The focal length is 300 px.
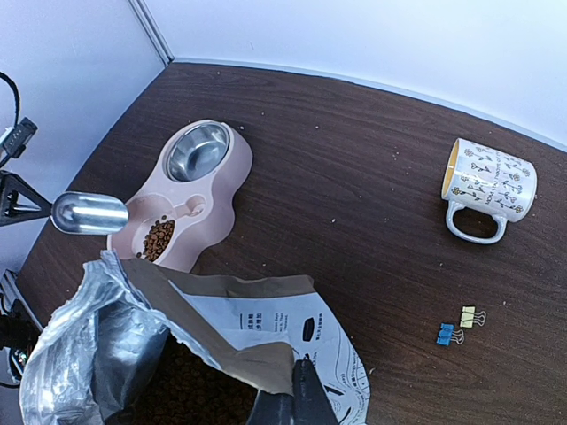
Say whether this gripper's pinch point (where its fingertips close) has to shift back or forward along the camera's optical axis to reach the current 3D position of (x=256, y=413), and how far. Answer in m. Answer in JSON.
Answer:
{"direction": "back", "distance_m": 0.031}

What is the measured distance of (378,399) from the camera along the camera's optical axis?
0.966 feet

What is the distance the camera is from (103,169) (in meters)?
0.571

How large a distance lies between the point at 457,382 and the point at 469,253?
0.170m

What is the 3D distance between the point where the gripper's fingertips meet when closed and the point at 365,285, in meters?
0.292

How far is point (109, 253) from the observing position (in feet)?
0.345

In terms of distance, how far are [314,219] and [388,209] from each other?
10.6cm

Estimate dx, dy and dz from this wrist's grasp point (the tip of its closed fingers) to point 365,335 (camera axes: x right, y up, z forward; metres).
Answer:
(0.093, -0.096, 0.243)

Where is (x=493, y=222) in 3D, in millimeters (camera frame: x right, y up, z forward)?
(296, -17, 361)

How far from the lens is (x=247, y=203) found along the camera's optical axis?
1.493 ft

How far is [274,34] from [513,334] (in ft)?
2.190

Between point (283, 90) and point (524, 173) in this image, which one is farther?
point (283, 90)

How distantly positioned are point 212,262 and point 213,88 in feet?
1.309

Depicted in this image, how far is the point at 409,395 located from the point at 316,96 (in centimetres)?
50.9

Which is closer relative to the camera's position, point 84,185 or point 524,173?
point 524,173

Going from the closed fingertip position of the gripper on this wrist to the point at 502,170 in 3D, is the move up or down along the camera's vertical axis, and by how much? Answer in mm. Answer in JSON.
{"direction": "up", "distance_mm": 104}

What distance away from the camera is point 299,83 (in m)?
0.568

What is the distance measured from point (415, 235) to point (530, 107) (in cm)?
33.8

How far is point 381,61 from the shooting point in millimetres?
496

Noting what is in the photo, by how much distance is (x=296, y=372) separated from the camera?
0.262 ft

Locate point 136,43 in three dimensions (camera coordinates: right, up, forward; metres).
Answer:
(-0.407, 0.451, 0.656)

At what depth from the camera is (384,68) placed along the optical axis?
507mm

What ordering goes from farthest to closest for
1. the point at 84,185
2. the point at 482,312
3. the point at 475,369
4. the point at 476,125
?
the point at 84,185, the point at 476,125, the point at 482,312, the point at 475,369

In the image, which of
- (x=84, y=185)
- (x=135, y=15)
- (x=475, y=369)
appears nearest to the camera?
(x=475, y=369)

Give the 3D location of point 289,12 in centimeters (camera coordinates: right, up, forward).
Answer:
(0.3, 37.7, 48.9)

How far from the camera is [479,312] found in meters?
0.314

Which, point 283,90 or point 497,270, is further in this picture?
point 283,90
